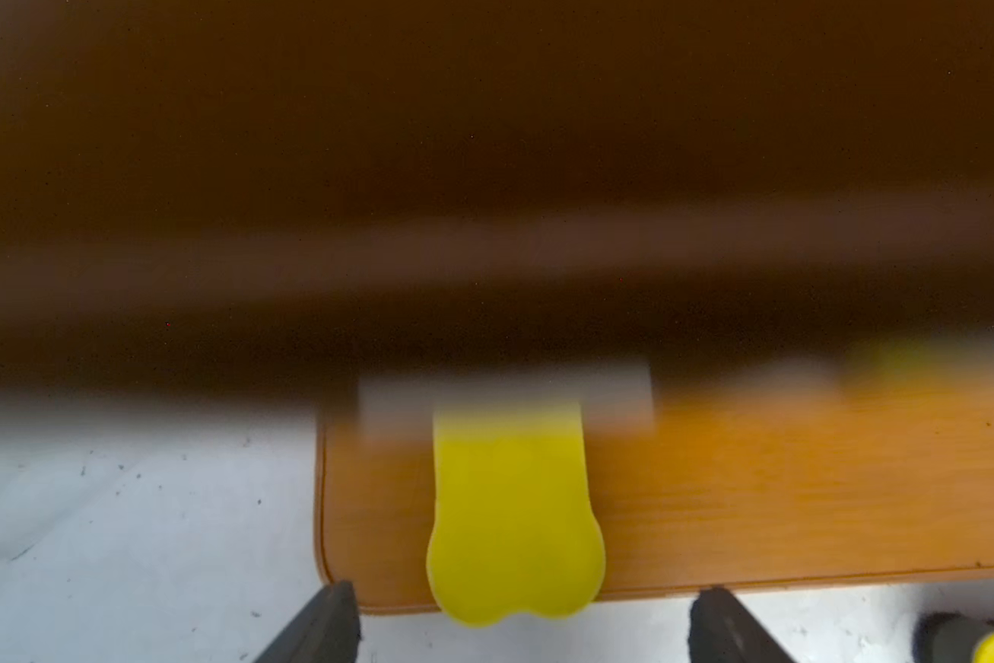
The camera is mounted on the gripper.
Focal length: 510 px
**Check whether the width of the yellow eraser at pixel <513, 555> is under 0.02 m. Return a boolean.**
false

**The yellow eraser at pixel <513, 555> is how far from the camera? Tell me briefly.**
The yellow eraser at pixel <513, 555> is at a depth of 0.115 m.

